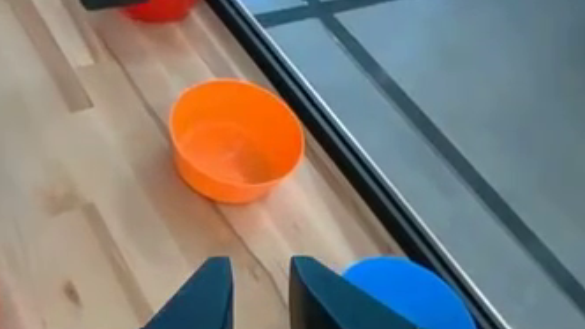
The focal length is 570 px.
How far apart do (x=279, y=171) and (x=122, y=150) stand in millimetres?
141

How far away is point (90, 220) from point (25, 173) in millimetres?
70

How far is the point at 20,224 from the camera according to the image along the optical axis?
426mm

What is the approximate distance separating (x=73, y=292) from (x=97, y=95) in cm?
20.3

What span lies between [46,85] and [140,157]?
11.7 centimetres

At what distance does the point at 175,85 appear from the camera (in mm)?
569

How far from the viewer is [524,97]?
2.27m

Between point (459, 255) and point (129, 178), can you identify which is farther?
point (459, 255)

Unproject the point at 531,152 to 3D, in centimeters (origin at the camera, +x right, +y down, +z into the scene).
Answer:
(81.1, -4.0, 209.1)

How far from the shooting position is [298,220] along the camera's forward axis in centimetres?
51.6

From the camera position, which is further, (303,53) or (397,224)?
(303,53)

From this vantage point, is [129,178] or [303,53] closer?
[129,178]

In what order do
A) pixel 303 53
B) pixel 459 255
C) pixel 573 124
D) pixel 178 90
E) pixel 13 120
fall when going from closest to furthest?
pixel 13 120 < pixel 178 90 < pixel 459 255 < pixel 303 53 < pixel 573 124

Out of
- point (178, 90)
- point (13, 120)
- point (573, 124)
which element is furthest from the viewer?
point (573, 124)

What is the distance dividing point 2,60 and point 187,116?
18.8cm

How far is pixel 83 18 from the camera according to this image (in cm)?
58.8

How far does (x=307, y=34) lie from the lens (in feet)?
6.89

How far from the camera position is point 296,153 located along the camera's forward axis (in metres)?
0.50

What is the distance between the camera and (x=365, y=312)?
8.3 centimetres

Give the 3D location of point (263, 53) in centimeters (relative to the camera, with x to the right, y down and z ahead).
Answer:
(-3.3, -11.8, 61.9)

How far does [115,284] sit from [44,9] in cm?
32.0

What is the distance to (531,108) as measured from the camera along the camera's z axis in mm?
2249

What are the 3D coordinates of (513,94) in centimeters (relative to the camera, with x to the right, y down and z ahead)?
(81.3, -26.0, 226.9)
